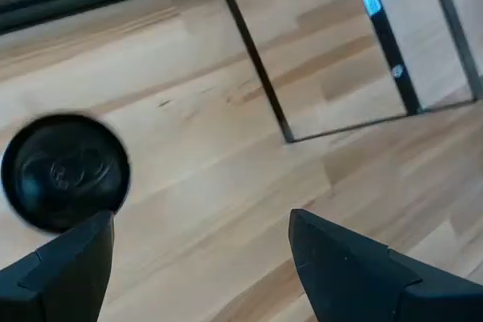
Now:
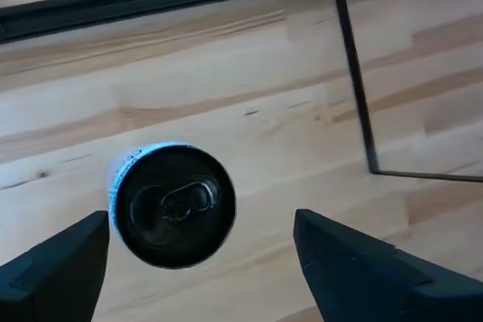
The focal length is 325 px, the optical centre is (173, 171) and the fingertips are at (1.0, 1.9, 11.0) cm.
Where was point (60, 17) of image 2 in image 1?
out of view
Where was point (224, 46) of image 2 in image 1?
[127, 44]
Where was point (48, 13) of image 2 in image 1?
out of view
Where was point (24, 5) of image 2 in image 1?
out of view
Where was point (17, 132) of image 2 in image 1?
out of view
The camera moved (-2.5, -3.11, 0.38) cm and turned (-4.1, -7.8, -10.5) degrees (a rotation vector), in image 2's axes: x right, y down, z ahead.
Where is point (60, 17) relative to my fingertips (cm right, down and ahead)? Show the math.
Match in image 1: out of view, so can't triangulate
Depth by eye ≈ 26.1 cm
Right of the camera ≈ -9.2 cm
Down from the camera ≈ -12.5 cm
From the fingertips = (right, down, depth) - fingertips = (-9.2, -12.5, 26.1) - (1.0, 1.9, 11.0) = (-10.2, -14.4, 15.1) cm
Would closing now pinch that exact spot? no
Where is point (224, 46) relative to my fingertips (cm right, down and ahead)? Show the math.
Match in image 1: (127, 44)
Lens distortion: small
With the camera's turn undone = (127, 44) rotated by (4.1, 7.8, 10.5) degrees = (197, 15)
Shift in y = 15 - 46 = -31 px
Pixels from centre = 15 - 171 = -156 px
Depth = (focal length * move down - pixels from centre * move ahead) / shift = (325 * (-3.11) - (-156) * 0.38) / (-31) = (-1010.75 - (-59.28)) / (-31) = -951.47 / (-31) = 30.7 cm
Right of the camera = (x - centre x) * depth / focal length = (224 - 173) * 30.7 / 325 = 4.8 cm
Down from the camera = (y - centre y) * depth / focal length = (46 - 171) * 30.7 / 325 = -11.8 cm
From the fingertips = (right, down, depth) - fingertips = (4.8, -11.8, 30.7) - (1.0, 1.9, 11.0) = (3.8, -13.7, 19.7) cm
Would closing now pinch that exact spot? no
